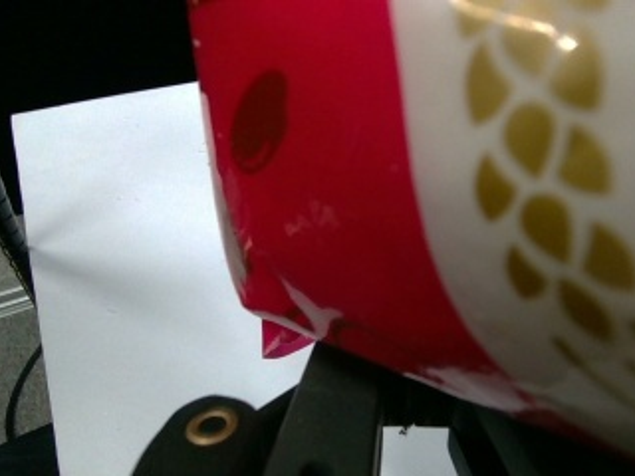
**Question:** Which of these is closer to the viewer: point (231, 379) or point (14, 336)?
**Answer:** point (231, 379)

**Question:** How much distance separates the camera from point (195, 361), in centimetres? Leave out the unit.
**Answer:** 19.0

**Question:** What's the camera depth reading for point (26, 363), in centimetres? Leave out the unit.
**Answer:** 97.2

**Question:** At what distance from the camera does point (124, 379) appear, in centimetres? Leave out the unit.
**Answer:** 18.5

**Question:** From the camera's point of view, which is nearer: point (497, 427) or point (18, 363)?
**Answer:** point (497, 427)

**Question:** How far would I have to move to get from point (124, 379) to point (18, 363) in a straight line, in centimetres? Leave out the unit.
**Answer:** 99.0

